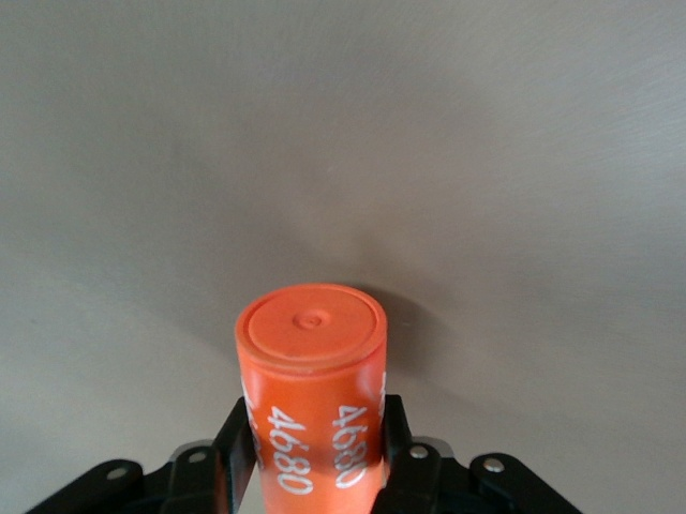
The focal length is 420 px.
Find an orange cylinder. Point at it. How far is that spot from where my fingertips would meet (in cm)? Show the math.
Where the fingertips would meet: pixel (320, 418), depth ≈ 16.4 cm
Orange cylinder: pixel (311, 339), depth ≈ 11.8 cm
Forward = object depth - fingertip depth = 11.8 - 16.4 = -4.6 cm
Right of the fingertips ≈ 0.0 cm
Down from the fingertips ≈ -4.0 cm
Distance = √(forward² + right² + down²) = √((-4.6)² + 0.0² + (-4.0)²) = 6.1 cm
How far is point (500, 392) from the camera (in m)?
0.165
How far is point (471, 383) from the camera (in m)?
0.167
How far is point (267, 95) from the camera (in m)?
0.136
